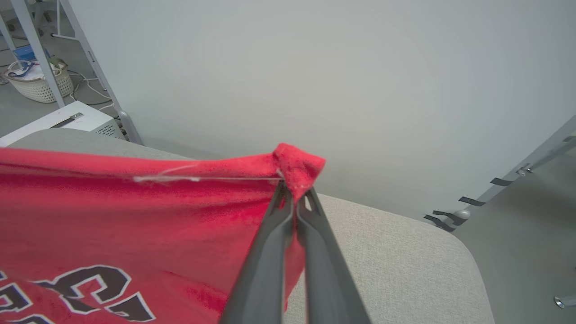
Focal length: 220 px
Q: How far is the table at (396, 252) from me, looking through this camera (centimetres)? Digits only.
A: 39
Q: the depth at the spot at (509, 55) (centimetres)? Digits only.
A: 36
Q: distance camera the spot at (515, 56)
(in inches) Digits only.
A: 14
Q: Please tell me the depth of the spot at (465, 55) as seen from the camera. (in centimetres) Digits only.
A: 38
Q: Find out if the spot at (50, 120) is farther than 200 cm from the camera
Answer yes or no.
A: No
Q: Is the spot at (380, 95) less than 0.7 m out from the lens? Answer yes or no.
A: Yes
